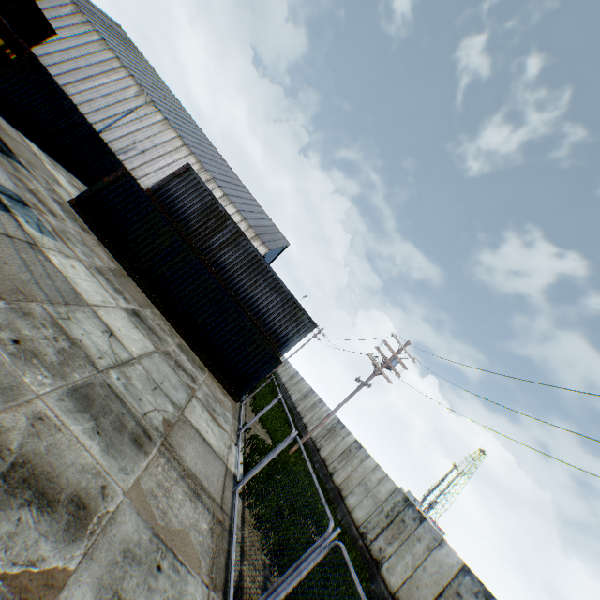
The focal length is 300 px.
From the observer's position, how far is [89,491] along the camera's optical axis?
4.09 meters

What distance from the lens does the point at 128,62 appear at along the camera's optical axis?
143ft

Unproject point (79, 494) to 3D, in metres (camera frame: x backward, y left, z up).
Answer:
(-3.92, 2.89, -2.54)

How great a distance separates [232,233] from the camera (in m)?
17.6

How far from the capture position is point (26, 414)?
408cm

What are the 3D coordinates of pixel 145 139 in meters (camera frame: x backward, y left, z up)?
(-40.28, 20.71, 21.59)

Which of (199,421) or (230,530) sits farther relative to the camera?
(199,421)

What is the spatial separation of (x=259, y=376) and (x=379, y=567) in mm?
9546

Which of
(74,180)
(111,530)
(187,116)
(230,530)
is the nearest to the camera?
(111,530)

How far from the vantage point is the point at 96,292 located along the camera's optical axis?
9.25 meters

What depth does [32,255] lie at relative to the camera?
7.36 metres

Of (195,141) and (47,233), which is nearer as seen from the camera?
(47,233)

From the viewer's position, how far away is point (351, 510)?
645 inches

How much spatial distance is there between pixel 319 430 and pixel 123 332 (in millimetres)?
21515

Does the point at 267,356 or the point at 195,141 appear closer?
the point at 267,356

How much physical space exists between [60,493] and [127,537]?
44.2 inches

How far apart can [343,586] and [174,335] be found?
11.0m

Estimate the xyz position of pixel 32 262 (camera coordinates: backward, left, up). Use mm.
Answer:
(-7137, 6367, 903)

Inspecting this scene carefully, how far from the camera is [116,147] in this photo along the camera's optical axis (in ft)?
127

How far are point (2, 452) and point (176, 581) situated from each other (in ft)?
9.64

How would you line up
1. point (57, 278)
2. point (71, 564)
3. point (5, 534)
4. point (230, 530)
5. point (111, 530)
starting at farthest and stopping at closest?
point (57, 278), point (230, 530), point (111, 530), point (71, 564), point (5, 534)

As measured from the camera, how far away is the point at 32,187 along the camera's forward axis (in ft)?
35.9

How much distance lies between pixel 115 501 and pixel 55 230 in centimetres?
943
